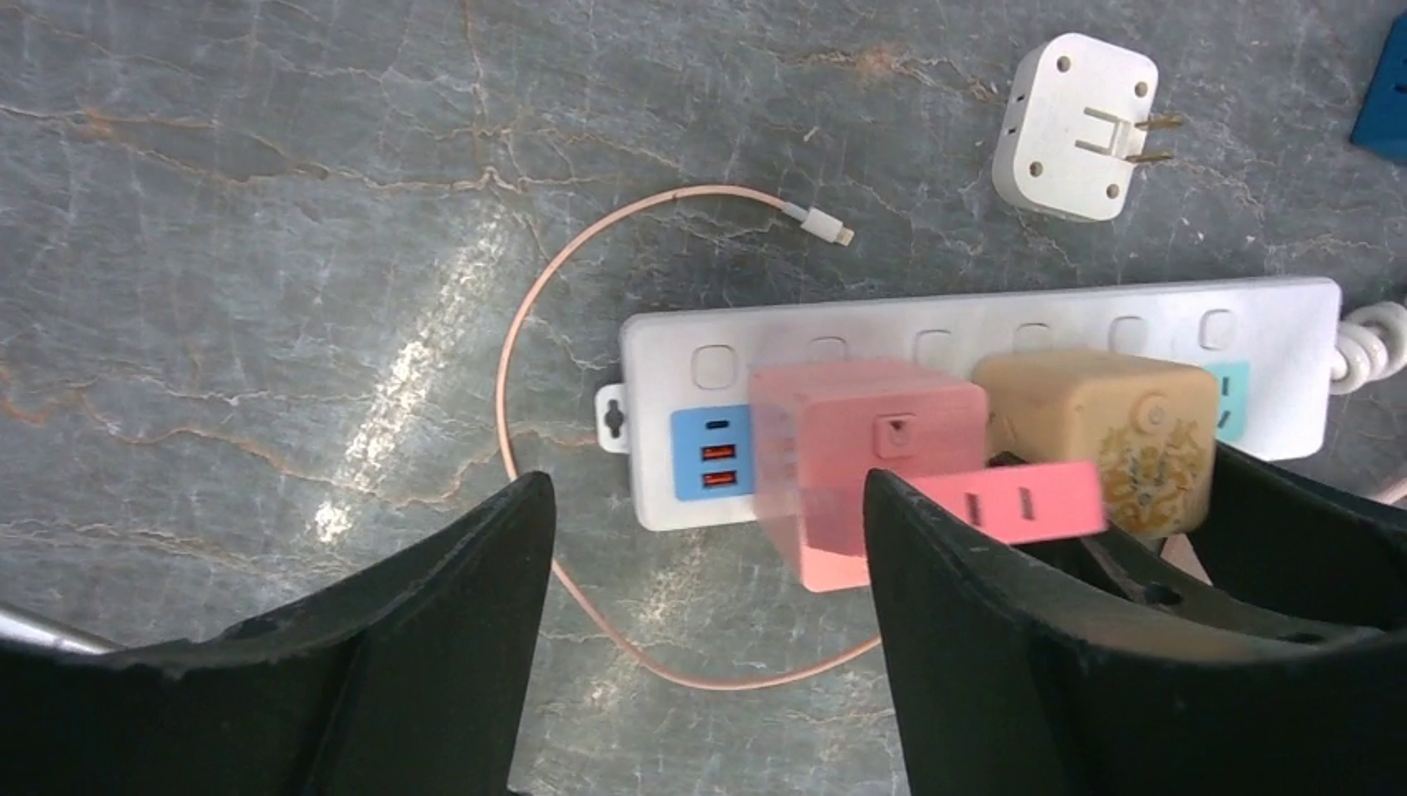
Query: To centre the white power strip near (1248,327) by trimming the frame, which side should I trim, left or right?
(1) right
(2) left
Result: (2) left
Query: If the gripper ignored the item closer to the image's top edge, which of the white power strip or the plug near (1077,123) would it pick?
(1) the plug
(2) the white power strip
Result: (2) the white power strip
